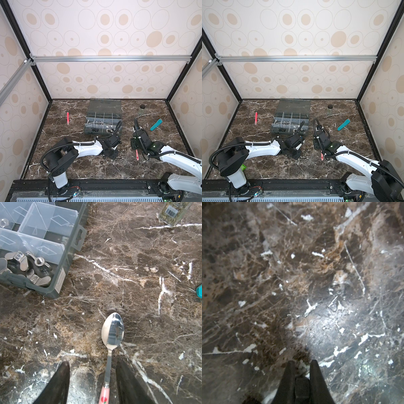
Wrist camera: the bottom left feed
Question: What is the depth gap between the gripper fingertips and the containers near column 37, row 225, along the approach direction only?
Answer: 17.9 centimeters.

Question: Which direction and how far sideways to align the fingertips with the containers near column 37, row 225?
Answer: 9.8 centimeters to the left.

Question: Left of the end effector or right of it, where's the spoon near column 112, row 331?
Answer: Right.

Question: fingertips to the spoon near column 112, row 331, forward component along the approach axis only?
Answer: 7.2 centimeters.

